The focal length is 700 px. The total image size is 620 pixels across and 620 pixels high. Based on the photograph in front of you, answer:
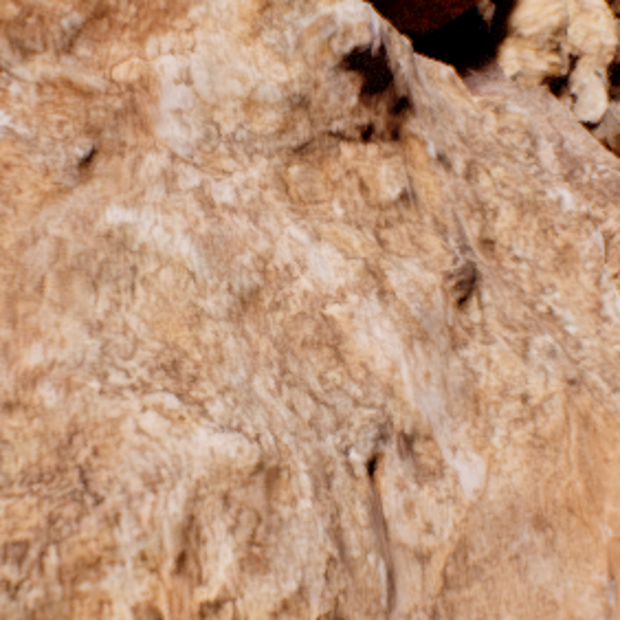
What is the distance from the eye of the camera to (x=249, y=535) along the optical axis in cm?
1445

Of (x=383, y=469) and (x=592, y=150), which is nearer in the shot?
(x=383, y=469)

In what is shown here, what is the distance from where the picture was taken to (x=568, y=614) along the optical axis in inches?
858

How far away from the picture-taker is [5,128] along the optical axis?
16577mm

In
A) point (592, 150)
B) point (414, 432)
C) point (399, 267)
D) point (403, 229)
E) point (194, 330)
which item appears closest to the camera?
point (194, 330)

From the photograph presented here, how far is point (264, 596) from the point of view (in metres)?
14.3

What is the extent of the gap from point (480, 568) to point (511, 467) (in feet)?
10.5

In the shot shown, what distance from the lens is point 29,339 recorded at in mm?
14569

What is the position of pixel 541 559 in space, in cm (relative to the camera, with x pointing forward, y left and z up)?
(2156, -665, -717)

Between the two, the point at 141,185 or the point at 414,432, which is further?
the point at 414,432

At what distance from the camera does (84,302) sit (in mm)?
16111

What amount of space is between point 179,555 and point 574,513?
13895 mm

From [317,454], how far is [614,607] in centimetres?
1197

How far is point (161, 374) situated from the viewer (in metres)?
15.5

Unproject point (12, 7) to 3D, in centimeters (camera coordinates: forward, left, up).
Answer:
(1718, 772, 783)

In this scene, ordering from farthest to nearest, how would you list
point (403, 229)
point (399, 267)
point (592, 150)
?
point (592, 150), point (403, 229), point (399, 267)

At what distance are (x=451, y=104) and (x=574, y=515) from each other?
60.5 ft

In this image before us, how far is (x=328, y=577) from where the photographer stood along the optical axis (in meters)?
15.2

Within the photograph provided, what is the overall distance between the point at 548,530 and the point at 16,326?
53.4ft

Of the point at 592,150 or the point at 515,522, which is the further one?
the point at 592,150

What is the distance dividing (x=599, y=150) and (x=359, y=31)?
23380 millimetres

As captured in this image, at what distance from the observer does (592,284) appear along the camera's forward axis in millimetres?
30498

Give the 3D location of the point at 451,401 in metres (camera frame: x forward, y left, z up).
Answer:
(21.82, -4.19, -2.68)
